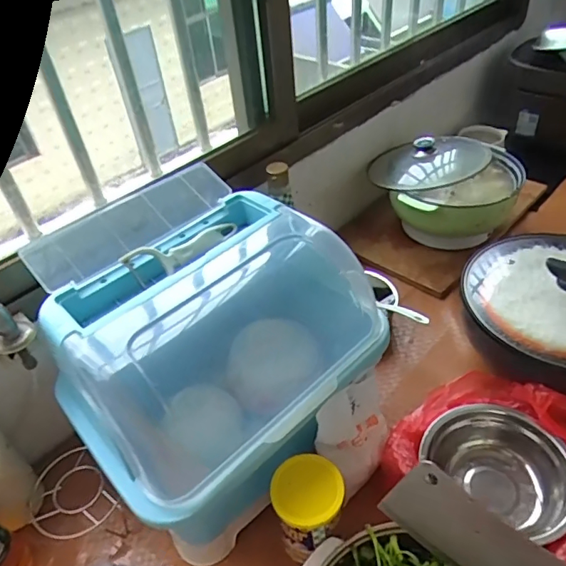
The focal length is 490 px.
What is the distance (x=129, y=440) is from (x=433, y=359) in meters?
0.473

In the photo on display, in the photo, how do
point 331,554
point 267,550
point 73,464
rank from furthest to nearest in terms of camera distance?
point 73,464 → point 267,550 → point 331,554

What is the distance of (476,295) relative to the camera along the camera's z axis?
31.07 inches

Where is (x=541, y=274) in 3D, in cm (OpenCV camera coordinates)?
(36.3, -1.2, 69.4)

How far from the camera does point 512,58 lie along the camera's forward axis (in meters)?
1.029

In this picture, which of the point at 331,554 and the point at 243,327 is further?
the point at 243,327

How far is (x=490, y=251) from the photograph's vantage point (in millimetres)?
758

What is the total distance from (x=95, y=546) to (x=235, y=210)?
0.456 m

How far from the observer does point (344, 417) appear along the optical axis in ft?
1.904

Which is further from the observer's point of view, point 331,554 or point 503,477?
point 503,477

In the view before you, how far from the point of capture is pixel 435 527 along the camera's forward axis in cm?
43.7

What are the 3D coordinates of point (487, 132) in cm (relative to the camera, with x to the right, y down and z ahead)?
(49.8, -36.6, 120.5)

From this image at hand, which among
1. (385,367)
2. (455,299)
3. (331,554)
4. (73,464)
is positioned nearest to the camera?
(331,554)

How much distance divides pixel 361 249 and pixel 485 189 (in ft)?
0.795

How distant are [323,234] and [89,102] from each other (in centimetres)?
77.9

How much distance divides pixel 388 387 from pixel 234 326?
245 millimetres

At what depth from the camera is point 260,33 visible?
69.3 centimetres

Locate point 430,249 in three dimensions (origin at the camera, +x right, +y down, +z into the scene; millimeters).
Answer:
(281, -63, 943)

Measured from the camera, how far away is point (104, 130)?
114.0 cm

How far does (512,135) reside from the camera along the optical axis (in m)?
1.150

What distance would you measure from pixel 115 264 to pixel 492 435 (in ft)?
1.711

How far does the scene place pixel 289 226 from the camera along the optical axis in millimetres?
627

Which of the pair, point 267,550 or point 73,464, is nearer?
point 267,550
